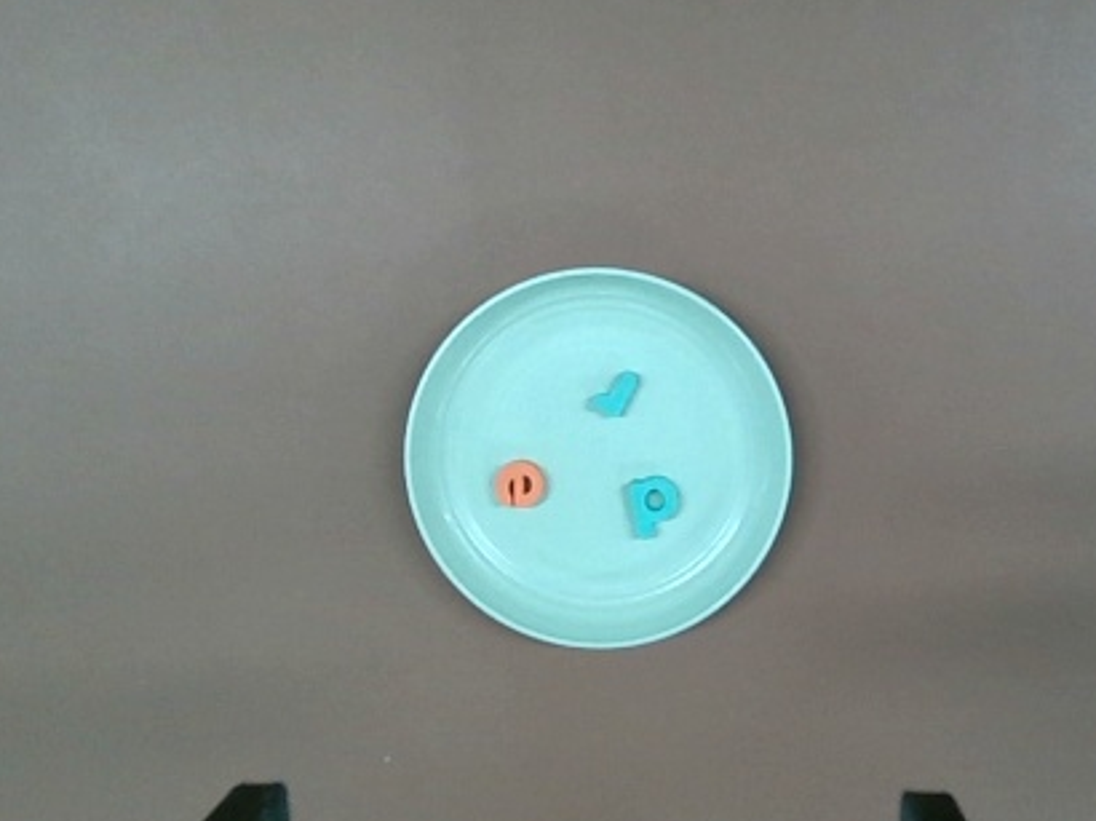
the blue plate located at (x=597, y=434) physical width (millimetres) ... 198
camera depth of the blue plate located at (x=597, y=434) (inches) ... 21.7
